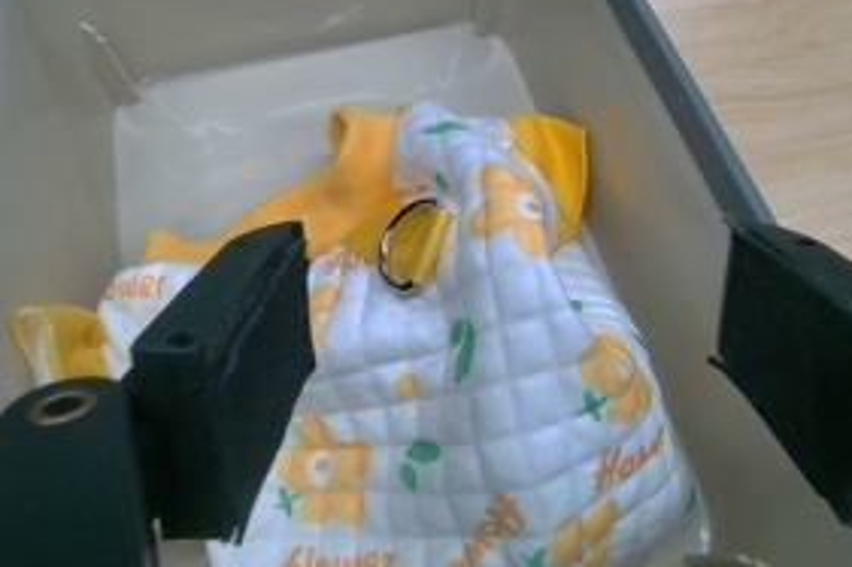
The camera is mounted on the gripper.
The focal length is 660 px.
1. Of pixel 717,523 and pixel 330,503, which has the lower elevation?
pixel 717,523
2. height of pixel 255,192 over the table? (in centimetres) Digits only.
0
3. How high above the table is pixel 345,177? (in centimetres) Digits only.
5
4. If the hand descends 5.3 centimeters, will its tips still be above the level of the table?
Yes.
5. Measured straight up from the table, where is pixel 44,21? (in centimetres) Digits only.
6
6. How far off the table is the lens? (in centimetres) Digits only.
23
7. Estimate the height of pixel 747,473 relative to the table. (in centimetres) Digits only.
4
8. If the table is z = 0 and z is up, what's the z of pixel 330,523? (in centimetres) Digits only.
4
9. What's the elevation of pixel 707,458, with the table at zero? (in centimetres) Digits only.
2
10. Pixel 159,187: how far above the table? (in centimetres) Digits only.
0
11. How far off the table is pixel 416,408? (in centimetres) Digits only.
6
